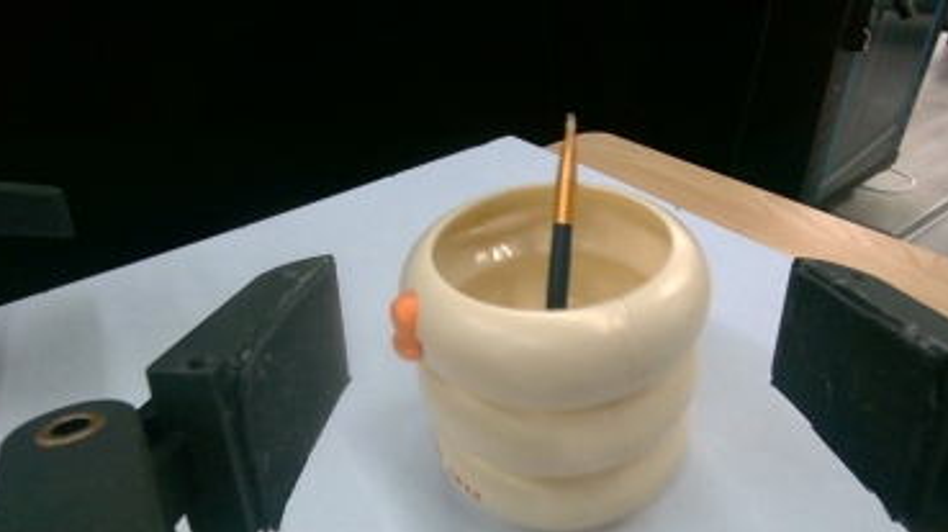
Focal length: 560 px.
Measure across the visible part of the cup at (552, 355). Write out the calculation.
Actual size ≈ 9.8 cm
Endpoints: (395, 330), (695, 378)
Apparent size = √((695 - 395)² + (378 - 330)²) = 304 px
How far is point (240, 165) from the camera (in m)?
0.708
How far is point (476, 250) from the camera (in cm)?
21.0
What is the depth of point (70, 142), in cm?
58.9
